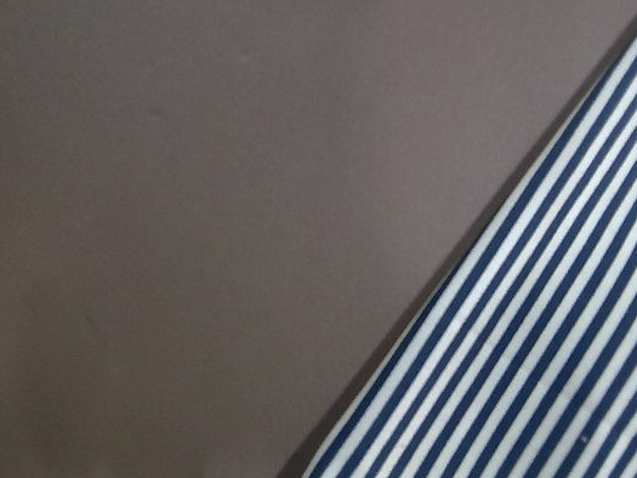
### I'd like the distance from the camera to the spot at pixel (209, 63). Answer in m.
0.181 metres

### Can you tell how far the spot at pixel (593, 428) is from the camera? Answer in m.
0.164 metres

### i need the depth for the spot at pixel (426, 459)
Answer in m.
0.164 metres

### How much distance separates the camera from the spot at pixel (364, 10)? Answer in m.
0.183 metres

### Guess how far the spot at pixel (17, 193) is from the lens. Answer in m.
0.175 metres

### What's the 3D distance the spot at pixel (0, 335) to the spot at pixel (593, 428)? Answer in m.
0.178 metres

